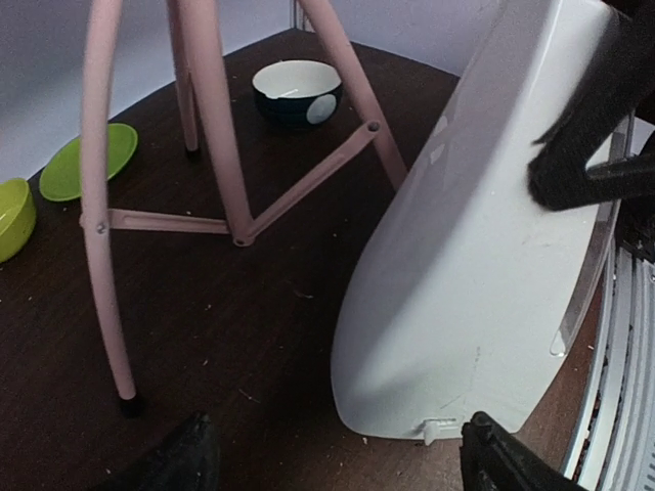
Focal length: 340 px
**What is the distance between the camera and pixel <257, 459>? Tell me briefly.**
Looks like 20.5 centimeters.

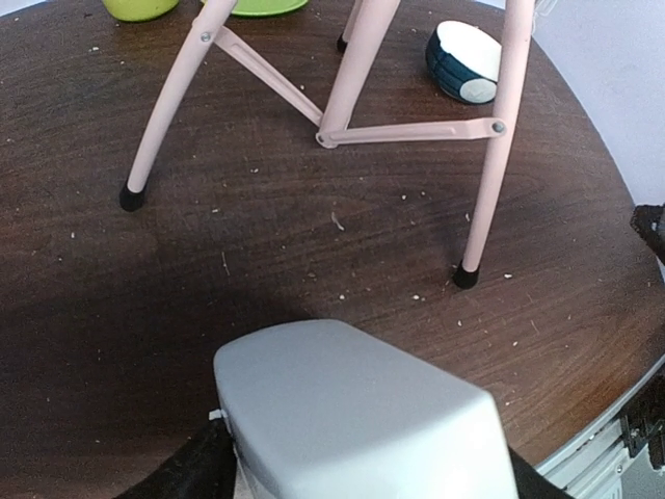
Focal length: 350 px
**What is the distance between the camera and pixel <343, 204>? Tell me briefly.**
Looks like 28.6 centimeters.

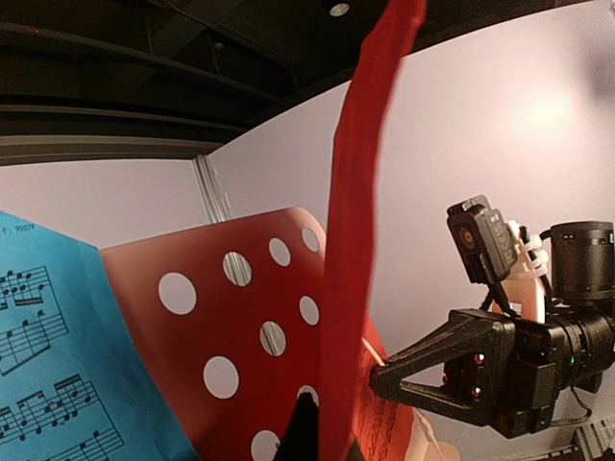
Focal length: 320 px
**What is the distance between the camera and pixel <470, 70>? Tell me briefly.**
Looks like 50.4 centimeters.

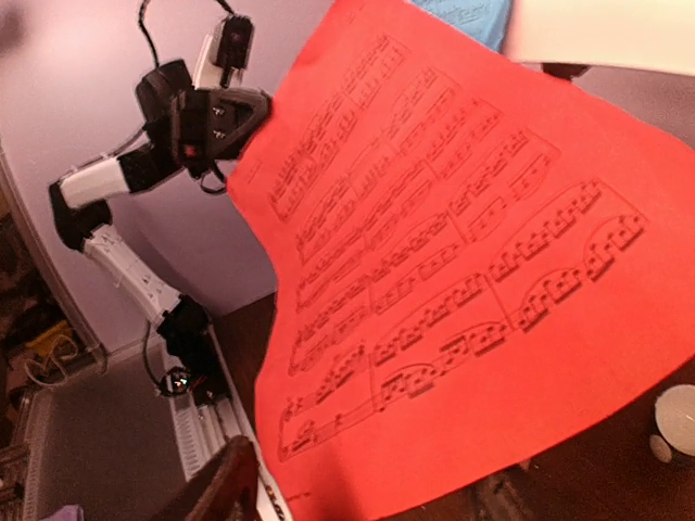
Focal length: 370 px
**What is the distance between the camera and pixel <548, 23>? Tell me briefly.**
Looks like 16.6 centimeters.

